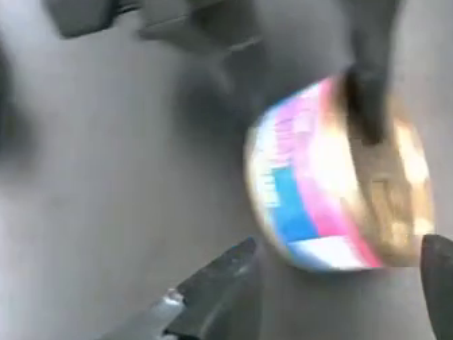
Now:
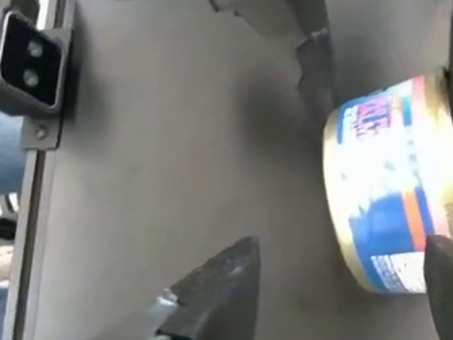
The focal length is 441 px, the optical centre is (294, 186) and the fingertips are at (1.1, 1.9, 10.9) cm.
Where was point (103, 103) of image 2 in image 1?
[28, 132]
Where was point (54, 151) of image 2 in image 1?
out of view
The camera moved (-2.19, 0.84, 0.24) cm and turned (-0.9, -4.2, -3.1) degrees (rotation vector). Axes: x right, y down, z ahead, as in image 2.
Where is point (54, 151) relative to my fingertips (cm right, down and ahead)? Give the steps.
Same point in image 1: out of view, so can't triangulate
Depth by eye ≈ 25.8 cm
Right of the camera = (x - centre x) × depth / focal length = (54 - 294) × 25.8 / 441 = -14.0 cm
Down from the camera = (y - centre y) × depth / focal length = (151 - 186) × 25.8 / 441 = -2.0 cm
From the fingertips = (right, down, depth) - fingertips = (-14.0, -2.0, 25.8) - (1.1, 1.9, 10.9) = (-15.1, -3.9, 14.9) cm
Between the fingers? no
